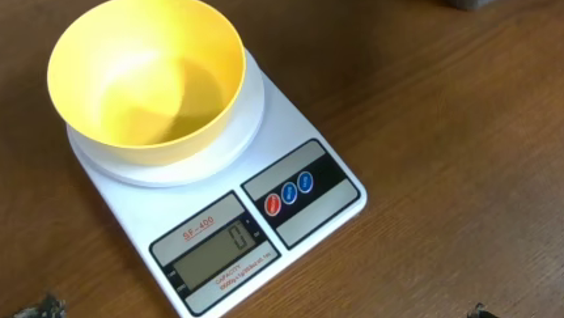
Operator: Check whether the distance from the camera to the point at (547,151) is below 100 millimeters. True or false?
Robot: False.
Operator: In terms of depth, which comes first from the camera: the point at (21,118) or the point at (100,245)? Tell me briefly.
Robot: Should be the point at (100,245).
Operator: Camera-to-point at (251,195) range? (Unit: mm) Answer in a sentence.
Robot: It's about 293 millimeters away.
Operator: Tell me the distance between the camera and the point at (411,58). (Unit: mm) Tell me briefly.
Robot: Estimated at 394 millimeters.
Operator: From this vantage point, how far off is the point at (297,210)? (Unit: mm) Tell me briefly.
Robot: 294 millimeters, roughly.
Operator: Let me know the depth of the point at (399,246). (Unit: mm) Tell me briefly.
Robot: Roughly 306 millimeters.
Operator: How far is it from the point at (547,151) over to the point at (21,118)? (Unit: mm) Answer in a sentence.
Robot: I get 429 millimeters.
